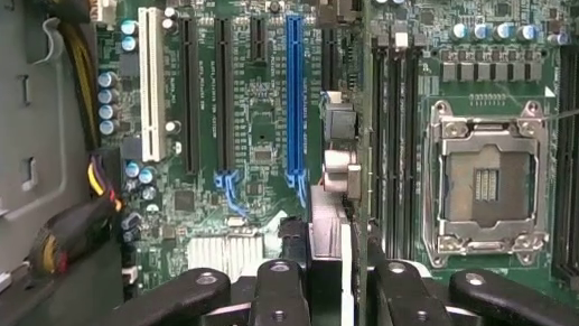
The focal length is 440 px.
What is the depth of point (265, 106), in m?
0.261
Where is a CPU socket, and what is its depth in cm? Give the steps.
Position in the image: (485, 185)
Endpoints: (486, 117), (486, 253)
Size in the image = 253 − 117 = 136 px
Actual size ≈ 8.4 cm
Distance = focal length × actual size / size in the image = 440 × 8.4 / 136 = 27.2 cm
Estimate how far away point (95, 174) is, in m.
0.229
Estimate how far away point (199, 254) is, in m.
0.261
